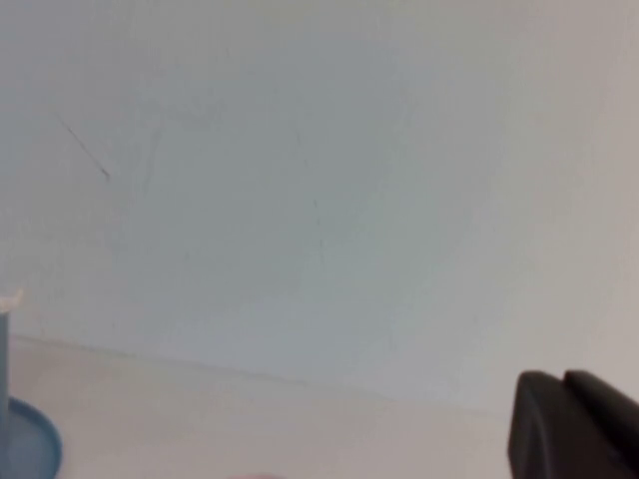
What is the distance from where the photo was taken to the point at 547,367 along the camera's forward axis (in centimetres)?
68.8

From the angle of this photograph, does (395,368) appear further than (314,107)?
Yes

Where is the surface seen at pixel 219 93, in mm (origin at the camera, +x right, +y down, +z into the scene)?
(-91, -147, 562)

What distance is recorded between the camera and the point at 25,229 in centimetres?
60.3

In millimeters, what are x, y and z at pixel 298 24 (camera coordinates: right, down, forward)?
(-17, -204, 543)

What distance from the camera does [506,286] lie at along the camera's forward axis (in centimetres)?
64.9

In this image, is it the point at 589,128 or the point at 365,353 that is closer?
the point at 589,128

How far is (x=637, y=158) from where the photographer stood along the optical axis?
0.600 meters

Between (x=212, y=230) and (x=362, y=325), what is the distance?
19.2 centimetres

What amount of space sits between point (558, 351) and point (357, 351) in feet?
0.738

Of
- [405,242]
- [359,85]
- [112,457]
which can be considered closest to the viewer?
[112,457]

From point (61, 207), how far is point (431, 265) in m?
0.377

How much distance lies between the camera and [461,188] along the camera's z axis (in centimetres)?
60.5

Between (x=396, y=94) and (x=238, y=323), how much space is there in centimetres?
28.8

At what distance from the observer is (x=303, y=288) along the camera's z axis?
0.640 m

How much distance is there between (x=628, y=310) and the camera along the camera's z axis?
66.6 cm

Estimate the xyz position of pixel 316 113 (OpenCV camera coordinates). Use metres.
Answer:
(-0.002, -0.132, 0.572)

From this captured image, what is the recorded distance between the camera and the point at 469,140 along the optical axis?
0.587 m

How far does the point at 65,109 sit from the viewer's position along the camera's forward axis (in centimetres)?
56.1

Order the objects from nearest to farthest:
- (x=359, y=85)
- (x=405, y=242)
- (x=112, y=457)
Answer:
(x=112, y=457) → (x=359, y=85) → (x=405, y=242)

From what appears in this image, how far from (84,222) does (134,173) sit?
0.239 feet

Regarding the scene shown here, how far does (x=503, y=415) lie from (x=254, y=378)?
0.979 ft
